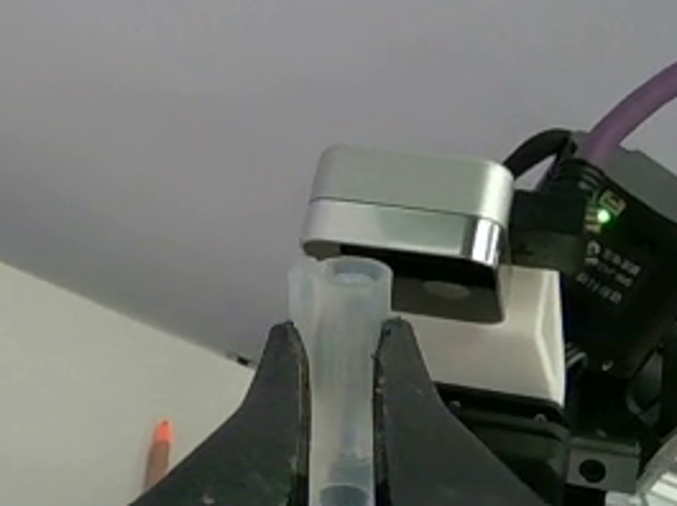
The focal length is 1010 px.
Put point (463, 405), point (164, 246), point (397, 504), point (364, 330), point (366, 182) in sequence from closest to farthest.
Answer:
1. point (397, 504)
2. point (364, 330)
3. point (366, 182)
4. point (463, 405)
5. point (164, 246)

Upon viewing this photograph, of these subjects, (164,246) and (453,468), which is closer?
(453,468)

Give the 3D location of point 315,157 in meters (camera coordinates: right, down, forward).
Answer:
(-0.018, -0.075, 0.783)

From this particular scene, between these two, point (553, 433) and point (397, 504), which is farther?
point (553, 433)

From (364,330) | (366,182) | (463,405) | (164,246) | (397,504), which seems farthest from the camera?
(164,246)

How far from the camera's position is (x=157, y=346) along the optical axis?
0.762 meters

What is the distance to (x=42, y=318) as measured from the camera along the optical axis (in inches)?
28.43

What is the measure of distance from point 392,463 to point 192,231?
73.1 cm

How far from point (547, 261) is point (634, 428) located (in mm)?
146

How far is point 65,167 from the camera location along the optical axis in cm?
78.9

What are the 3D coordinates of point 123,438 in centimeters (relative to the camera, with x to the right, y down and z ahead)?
(-14.0, 12.1, 66.2)

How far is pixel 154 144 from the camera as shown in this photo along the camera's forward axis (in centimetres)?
77.9

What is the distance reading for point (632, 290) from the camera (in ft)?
0.919

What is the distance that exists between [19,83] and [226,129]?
0.159 metres

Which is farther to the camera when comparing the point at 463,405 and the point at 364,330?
the point at 463,405

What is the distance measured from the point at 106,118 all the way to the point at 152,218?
9.0 centimetres

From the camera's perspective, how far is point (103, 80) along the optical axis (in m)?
0.756

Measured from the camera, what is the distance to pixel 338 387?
118mm

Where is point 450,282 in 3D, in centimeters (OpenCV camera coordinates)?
(2.4, 0.6, 21.3)

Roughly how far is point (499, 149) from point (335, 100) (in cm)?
13.3

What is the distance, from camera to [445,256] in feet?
0.659

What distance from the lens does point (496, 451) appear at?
0.216 m

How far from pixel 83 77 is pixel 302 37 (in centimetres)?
16.9
